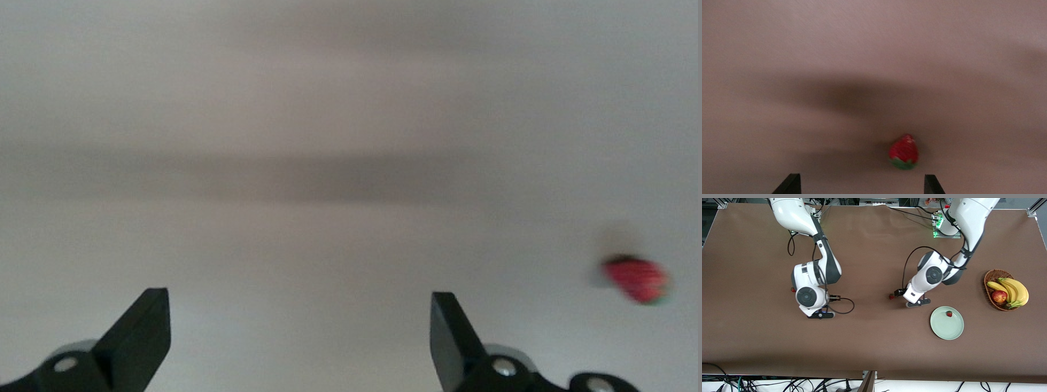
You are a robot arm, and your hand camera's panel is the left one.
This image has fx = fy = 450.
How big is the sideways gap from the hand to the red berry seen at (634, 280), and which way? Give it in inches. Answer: Right by 8.7 in.
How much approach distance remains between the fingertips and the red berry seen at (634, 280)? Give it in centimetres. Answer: Approximately 13.2 cm.
